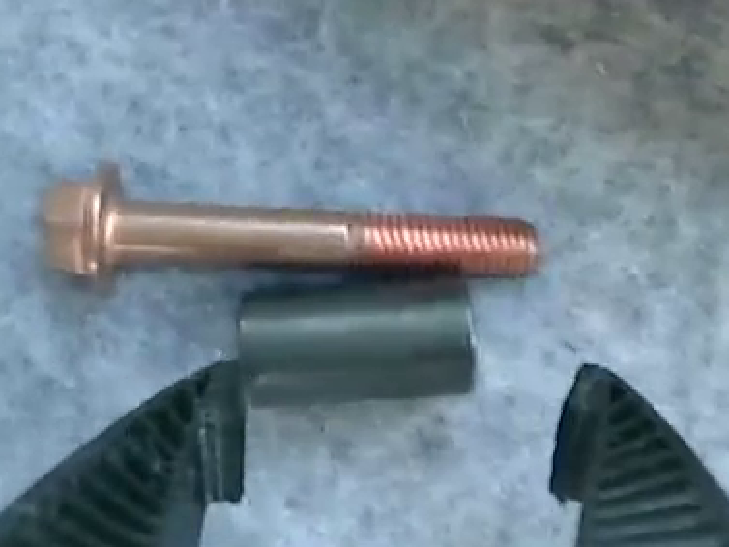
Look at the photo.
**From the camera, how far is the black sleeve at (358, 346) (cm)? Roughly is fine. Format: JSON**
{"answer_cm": 13}

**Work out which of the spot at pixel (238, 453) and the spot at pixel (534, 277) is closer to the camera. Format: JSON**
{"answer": "spot at pixel (238, 453)"}

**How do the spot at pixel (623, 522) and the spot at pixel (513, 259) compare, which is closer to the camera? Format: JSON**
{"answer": "spot at pixel (623, 522)"}

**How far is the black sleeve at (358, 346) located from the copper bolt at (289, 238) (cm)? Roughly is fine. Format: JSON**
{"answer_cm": 2}

